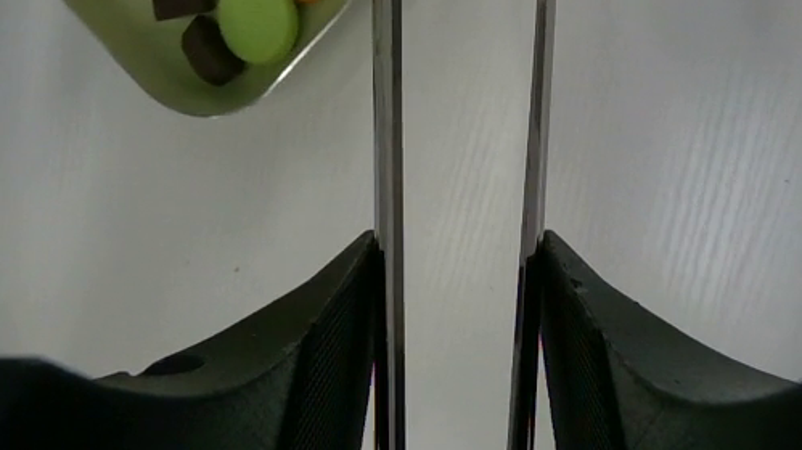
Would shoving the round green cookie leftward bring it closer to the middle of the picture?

No.

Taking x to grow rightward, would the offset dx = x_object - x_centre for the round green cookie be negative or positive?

Negative.

